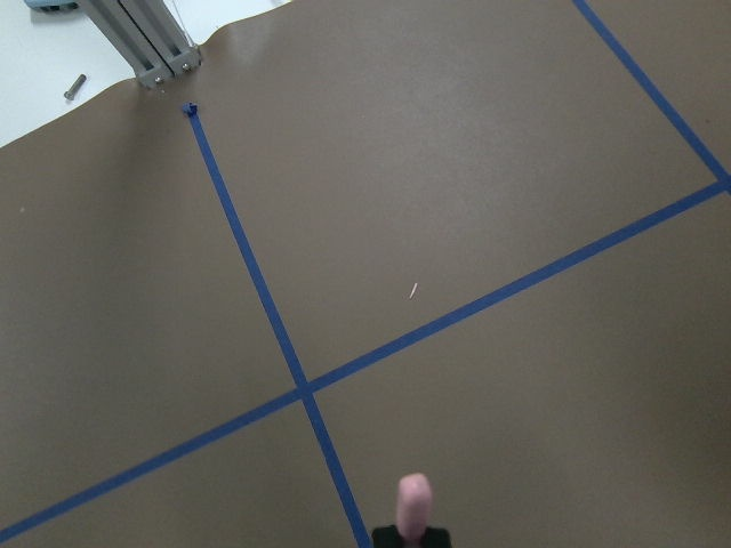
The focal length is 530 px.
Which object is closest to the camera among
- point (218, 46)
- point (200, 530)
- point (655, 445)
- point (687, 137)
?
point (655, 445)

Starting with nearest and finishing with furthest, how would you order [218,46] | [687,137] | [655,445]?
[655,445] < [687,137] < [218,46]

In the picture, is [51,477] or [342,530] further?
[51,477]

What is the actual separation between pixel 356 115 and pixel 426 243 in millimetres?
154

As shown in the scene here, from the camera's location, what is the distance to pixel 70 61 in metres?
0.757

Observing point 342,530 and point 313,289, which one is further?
point 313,289

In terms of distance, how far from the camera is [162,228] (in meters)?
0.519

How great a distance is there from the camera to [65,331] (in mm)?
501

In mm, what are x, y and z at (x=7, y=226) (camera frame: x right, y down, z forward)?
(-378, -48, 553)

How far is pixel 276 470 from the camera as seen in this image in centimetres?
42.7

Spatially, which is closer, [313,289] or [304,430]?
[304,430]

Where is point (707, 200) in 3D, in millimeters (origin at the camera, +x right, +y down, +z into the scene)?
(282, -60, 436)

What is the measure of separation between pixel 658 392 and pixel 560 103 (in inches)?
10.45

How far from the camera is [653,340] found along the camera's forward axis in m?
0.409

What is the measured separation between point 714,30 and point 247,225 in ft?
1.541

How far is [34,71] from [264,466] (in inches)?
27.08

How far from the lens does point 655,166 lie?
453mm

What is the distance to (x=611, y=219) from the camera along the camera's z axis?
0.445 m

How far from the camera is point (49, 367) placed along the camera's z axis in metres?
0.493

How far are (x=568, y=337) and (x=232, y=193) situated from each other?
1.096 ft

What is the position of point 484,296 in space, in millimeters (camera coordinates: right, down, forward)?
(99, 20, 443)

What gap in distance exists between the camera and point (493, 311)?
438 mm

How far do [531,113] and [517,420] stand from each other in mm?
277
